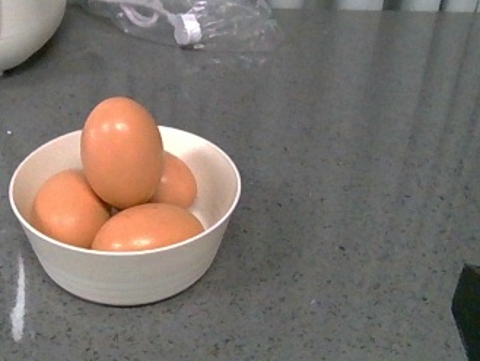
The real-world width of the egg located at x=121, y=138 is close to 4 centimeters.
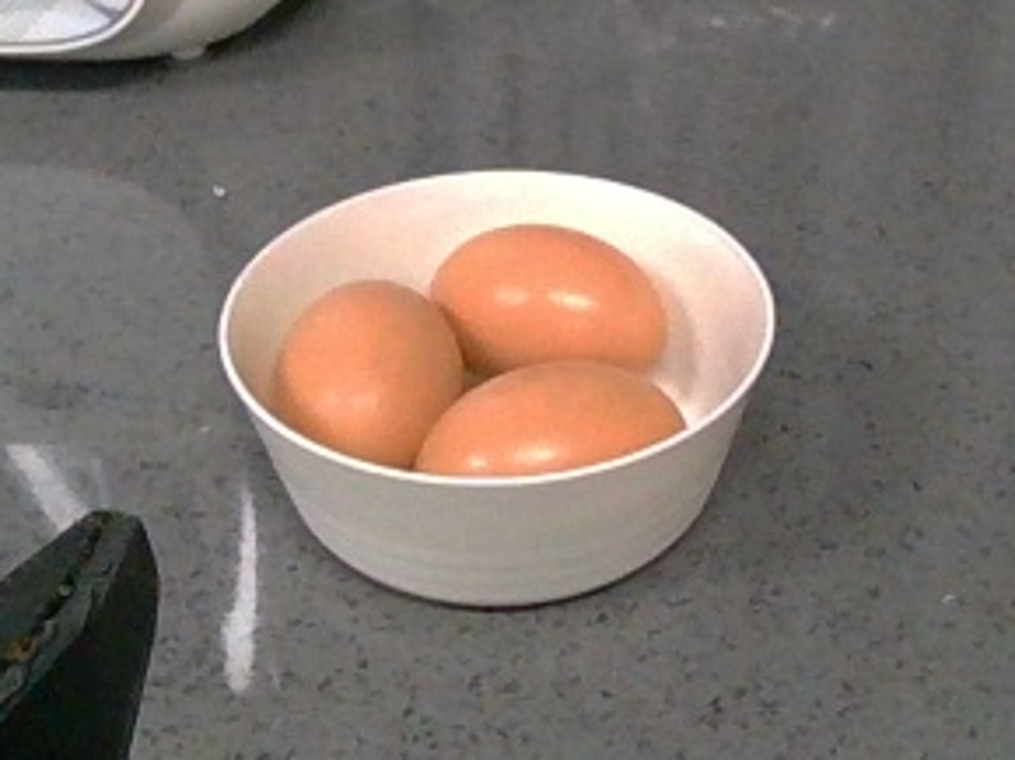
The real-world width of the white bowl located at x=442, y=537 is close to 11 centimeters.
